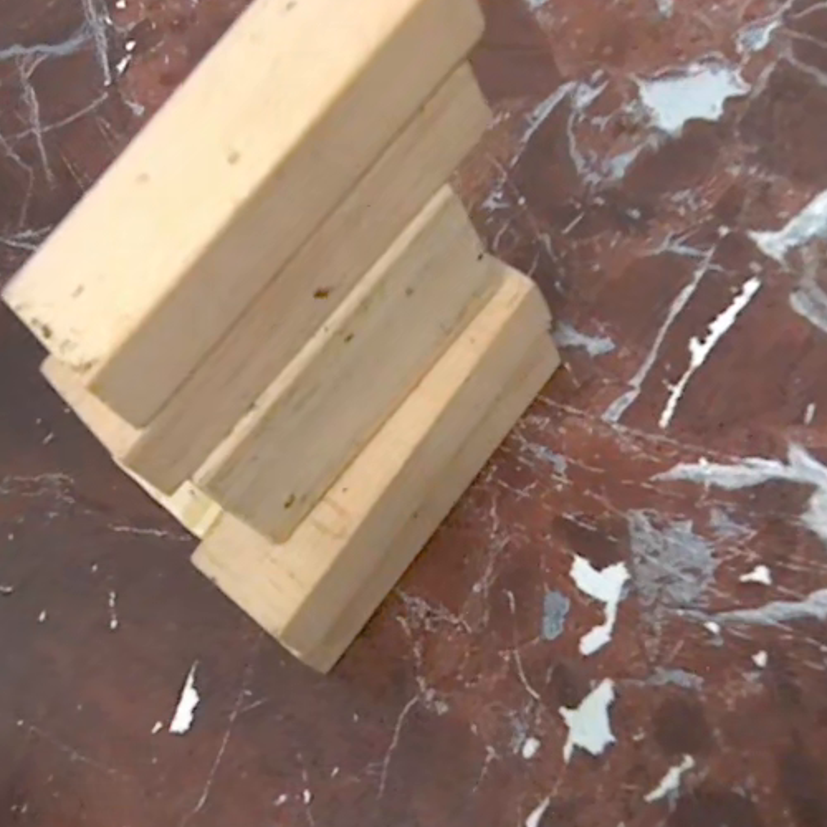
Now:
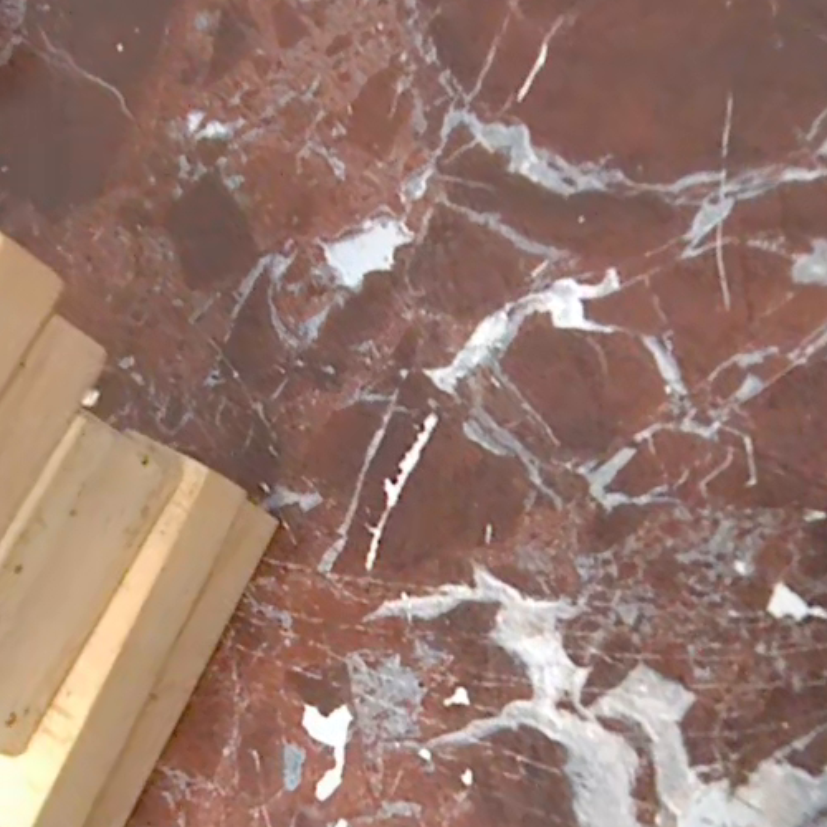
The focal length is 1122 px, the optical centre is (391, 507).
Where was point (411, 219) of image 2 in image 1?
[747, 70]
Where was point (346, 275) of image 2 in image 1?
[664, 117]
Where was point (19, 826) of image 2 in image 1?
[274, 615]
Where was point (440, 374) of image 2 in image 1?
[768, 238]
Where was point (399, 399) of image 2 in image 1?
[715, 257]
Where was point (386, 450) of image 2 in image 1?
[694, 307]
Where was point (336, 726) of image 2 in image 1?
[609, 582]
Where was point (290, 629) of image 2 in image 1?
[563, 474]
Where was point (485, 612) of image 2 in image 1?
[798, 493]
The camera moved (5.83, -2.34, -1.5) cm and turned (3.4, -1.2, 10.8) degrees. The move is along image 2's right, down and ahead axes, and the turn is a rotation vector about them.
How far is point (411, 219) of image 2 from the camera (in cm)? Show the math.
Same point in image 1: (747, 70)
Lens distortion: small, but non-square pixels can throw off triangulation
Depth ≈ 25.1 cm
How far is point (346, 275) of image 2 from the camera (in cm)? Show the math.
Same point in image 1: (664, 117)
Lens distortion: small, but non-square pixels can throw off triangulation
Depth ≈ 25.4 cm
